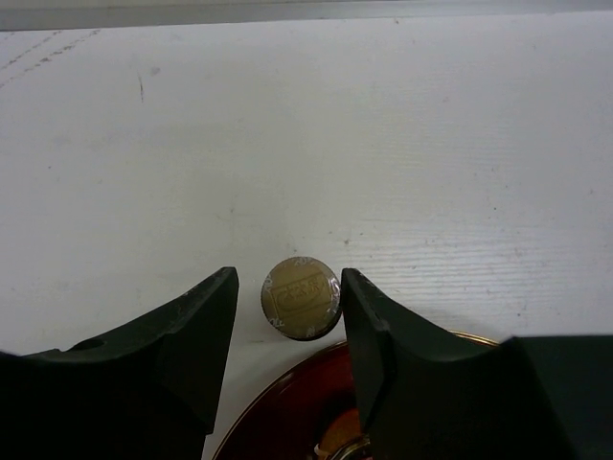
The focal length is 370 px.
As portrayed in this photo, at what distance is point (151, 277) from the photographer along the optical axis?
285mm

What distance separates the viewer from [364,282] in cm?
12.3

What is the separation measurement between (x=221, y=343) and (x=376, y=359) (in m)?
0.064

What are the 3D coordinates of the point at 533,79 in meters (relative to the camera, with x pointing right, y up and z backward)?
(0.193, 0.129, -0.306)

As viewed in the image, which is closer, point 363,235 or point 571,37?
point 363,235

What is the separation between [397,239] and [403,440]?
0.223 m

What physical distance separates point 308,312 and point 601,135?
30.7 cm

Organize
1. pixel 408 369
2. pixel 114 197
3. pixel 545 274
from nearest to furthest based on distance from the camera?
pixel 408 369 → pixel 545 274 → pixel 114 197

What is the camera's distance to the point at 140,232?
292mm

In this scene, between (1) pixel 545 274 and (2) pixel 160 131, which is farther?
(2) pixel 160 131

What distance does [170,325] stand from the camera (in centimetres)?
8.7

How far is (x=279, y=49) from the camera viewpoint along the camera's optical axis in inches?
12.60

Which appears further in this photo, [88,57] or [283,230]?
[88,57]

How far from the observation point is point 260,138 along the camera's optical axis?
11.96 inches

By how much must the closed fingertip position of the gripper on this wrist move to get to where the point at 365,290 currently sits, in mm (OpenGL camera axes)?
(25, 0, 35)

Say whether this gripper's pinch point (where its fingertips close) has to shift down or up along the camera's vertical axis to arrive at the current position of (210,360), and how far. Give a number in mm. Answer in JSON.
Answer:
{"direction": "down", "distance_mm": 21}

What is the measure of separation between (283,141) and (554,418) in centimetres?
28.9

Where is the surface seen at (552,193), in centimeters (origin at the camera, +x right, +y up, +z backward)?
(19.5, 3.3, -28.5)

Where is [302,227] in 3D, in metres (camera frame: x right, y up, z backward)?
(0.002, 0.006, -0.288)

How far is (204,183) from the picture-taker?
0.298 meters

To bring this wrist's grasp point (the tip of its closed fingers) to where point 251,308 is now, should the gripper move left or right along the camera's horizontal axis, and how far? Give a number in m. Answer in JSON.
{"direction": "left", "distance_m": 0.031}

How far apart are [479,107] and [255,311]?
0.795 ft

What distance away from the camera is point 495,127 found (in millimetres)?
298

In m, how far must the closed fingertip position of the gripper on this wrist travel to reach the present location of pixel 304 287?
0.021

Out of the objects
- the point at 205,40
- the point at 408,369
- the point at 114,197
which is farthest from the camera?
the point at 205,40

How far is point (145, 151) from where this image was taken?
0.306 m

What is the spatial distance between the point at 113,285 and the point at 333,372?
0.178 metres
